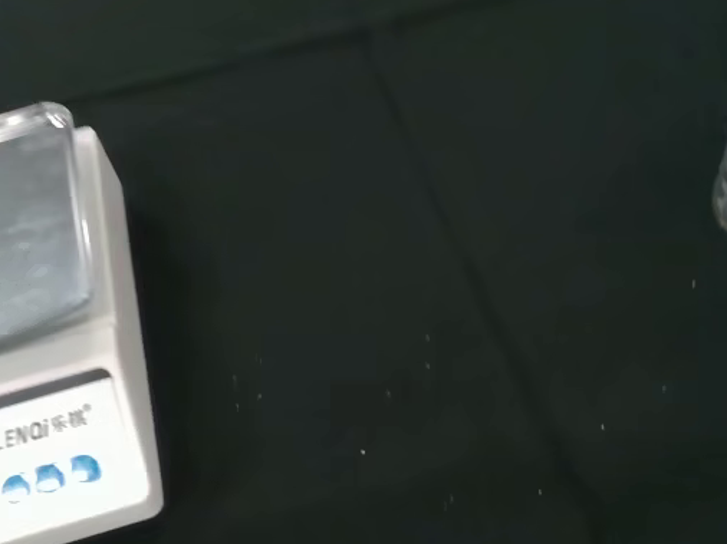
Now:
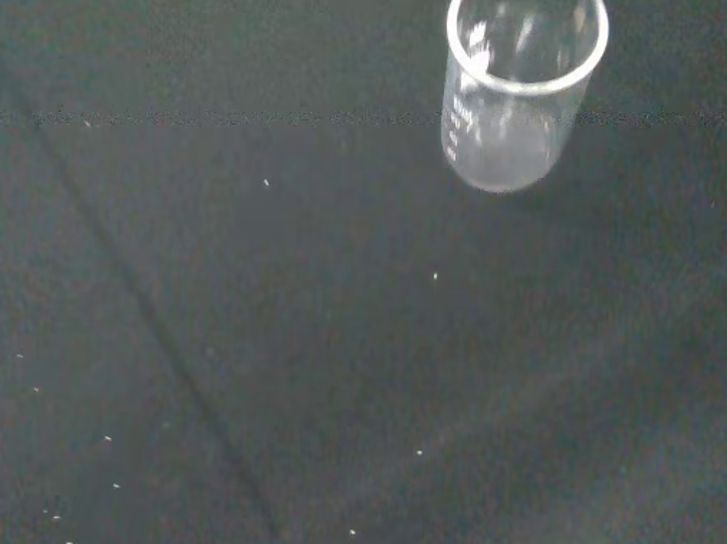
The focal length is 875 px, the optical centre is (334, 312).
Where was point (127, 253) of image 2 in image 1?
[467, 233]
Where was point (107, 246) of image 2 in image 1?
[454, 227]
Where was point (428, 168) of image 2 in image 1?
[704, 218]
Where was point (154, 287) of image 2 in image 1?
[483, 256]
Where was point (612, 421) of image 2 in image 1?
out of view
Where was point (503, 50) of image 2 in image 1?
out of view
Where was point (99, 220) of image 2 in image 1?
[452, 211]
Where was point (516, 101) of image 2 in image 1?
out of view
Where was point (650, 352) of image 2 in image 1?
out of view
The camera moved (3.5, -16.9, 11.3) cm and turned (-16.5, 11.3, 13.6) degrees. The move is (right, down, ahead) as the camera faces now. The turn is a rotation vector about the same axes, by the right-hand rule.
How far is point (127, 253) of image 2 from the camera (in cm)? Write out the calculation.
Same point in image 1: (467, 233)
Lens distortion: small
Corrected for the turn = (467, 233) rotated by (16.5, -11.3, -13.6) degrees = (242, -43)
Shift in y = -43 - 253 = -296 px
Pixels from centre = -43 - 312 = -355 px
Depth = (focal length × move down - pixels from centre × move ahead) / shift = (875 × (-16.9) - (-355) × 11.3) / (-296) = (-14787.5 - (-4011.5)) / (-296) = -10776 / (-296) = 36.4 cm
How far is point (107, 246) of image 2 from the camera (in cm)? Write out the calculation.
Same point in image 1: (454, 227)
Lens distortion: small
Corrected for the turn = (454, 227) rotated by (16.5, -11.3, -13.6) degrees = (227, -47)
Shift in y = -47 - 246 = -293 px
Pixels from centre = -47 - 312 = -359 px
Depth = (focal length × move down - pixels from centre × move ahead) / shift = (875 × (-16.9) - (-359) × 11.3) / (-293) = (-14787.5 - (-4056.7)) / (-293) = -10730.8 / (-293) = 36.6 cm
